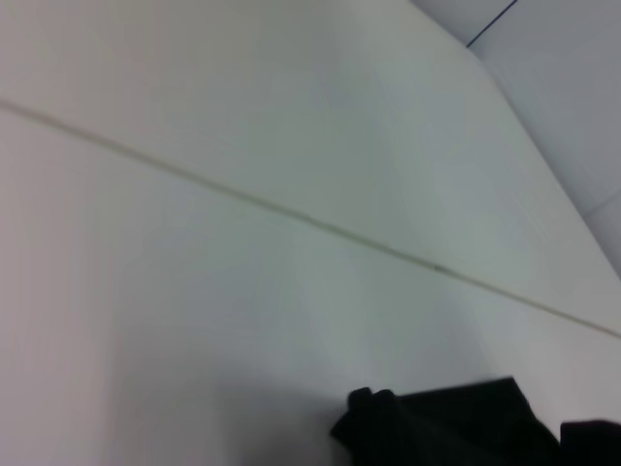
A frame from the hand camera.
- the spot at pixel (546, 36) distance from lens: 0.97 meters
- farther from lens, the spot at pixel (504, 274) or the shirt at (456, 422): the spot at pixel (504, 274)
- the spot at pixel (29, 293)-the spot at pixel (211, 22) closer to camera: the spot at pixel (29, 293)
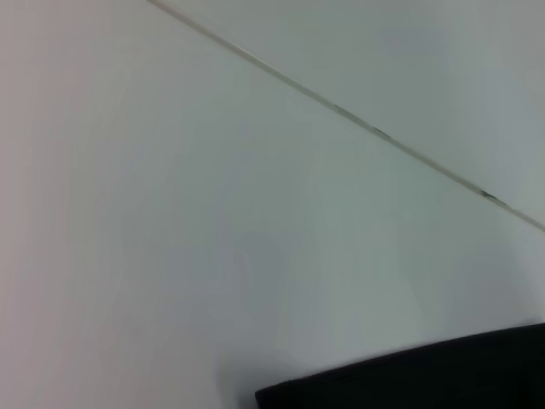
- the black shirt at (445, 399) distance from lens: 0.27 meters
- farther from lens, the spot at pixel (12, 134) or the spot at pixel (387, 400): the spot at pixel (387, 400)
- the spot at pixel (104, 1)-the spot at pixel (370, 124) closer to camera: the spot at pixel (104, 1)
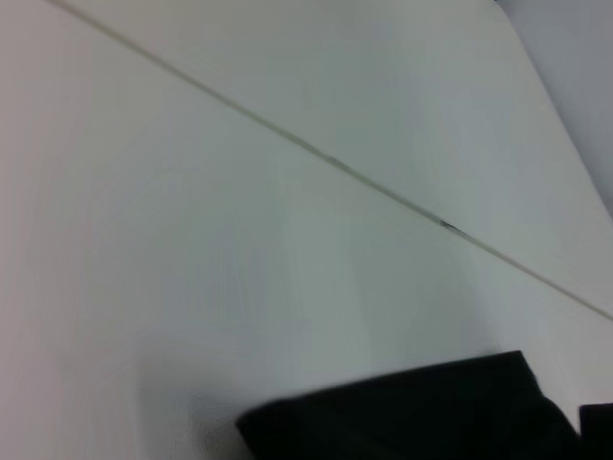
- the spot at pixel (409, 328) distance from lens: 0.33 meters
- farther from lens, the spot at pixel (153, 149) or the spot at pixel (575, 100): the spot at pixel (575, 100)
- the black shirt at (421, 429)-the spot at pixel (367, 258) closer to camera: the black shirt at (421, 429)
